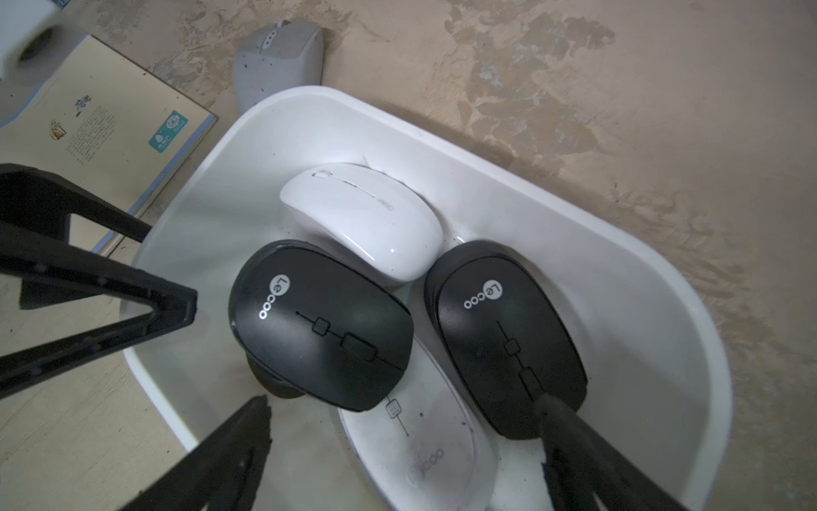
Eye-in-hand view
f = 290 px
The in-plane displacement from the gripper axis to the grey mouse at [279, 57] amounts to 0.099 meters to the left and 0.115 meters up.
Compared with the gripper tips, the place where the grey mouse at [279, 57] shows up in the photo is higher.
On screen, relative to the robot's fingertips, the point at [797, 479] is lower.
